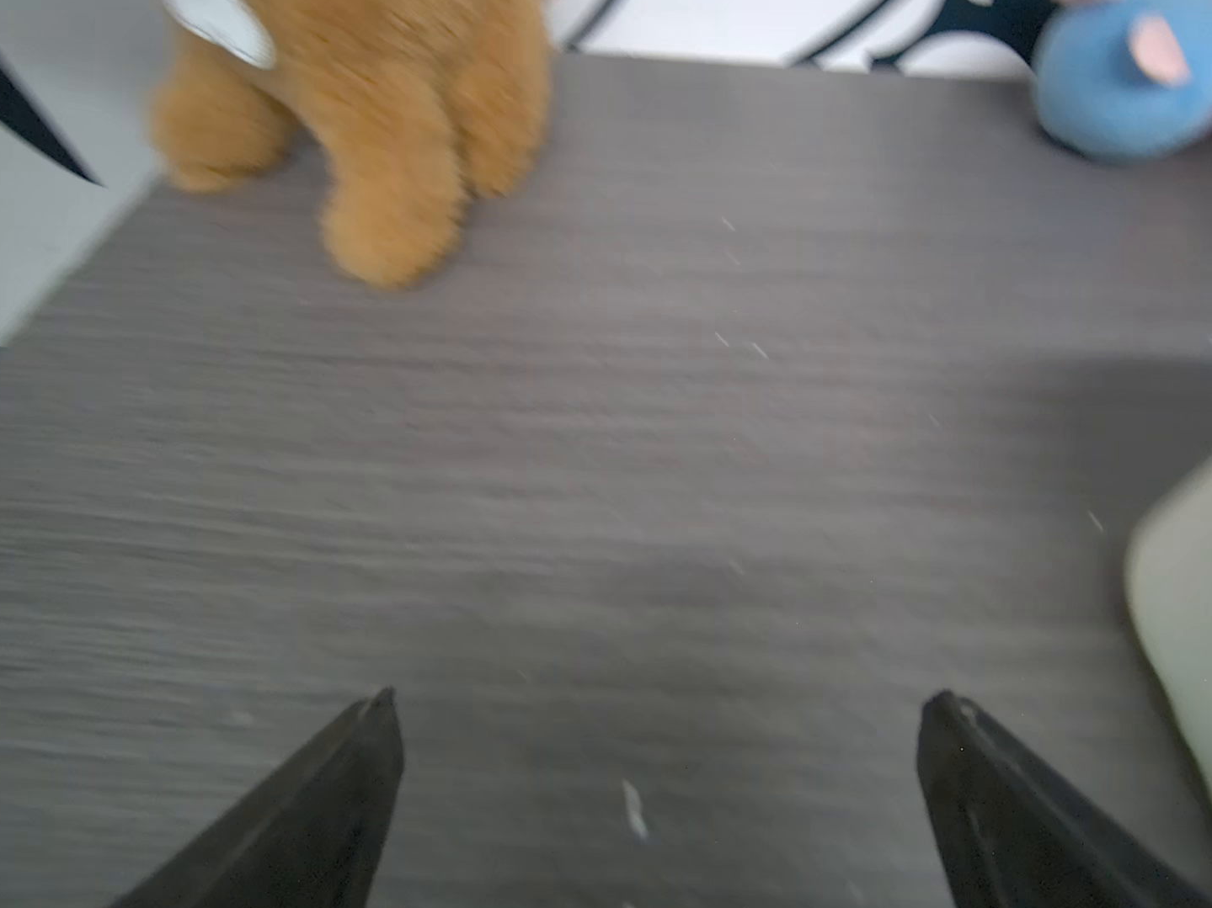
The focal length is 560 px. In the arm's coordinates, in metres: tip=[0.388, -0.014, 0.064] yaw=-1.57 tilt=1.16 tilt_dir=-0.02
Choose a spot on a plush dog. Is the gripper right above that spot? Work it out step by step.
Plush dog: pixel (373, 36)
Spot straight below the gripper: (642, 780)
Gap right in the picture ~ -0.095 m
Gap up in the picture ~ 0.196 m
Picture right, in the arm's axes = (cos(yaw), sin(yaw)) = (cos(-1.57), sin(-1.57)) = (0.001, -1.000)
Picture up, in the arm's axes = (-sin(yaw), cos(yaw)) = (1.000, 0.001)
Move = gap right * picture right + gap up * picture up = -0.095 * (0.001, -1.000) + 0.196 * (1.000, 0.001) = (0.196, 0.095) m
Target = tip + move = (0.388, -0.014) + (0.196, 0.095) = (0.584, 0.081) m
Distance to move = sqrt(0.196**2 + 0.095**2) = 0.218 m
Lined up (within 0.02 m)? 0.218 >= 0.02, so no
